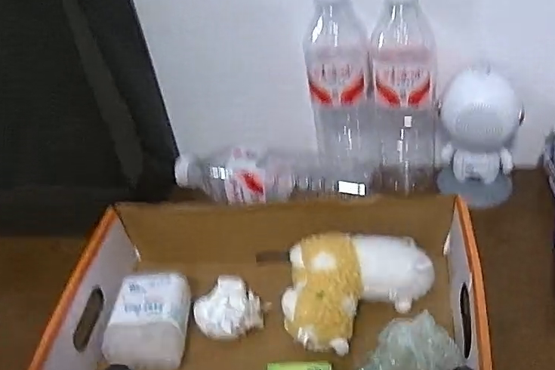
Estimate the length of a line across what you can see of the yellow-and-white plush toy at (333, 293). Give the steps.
Actual size ≈ 10.9 cm
Edges: (286, 290), (416, 299)
Size in pixels = √((416 − 286)² + (299 − 290)²) = 130 px
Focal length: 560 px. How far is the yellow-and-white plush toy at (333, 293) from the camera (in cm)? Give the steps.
Distance = focal length × actual size / size in pixels = 560 × 10.9 / 130 = 47.0 cm
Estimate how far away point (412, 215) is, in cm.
48.7
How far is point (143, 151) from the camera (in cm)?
58.6
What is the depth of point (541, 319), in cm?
44.3
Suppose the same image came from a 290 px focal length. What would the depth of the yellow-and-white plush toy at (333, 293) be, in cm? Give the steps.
Distance = focal length × actual size / size in pixels = 290 × 10.9 / 130 = 24.3 cm
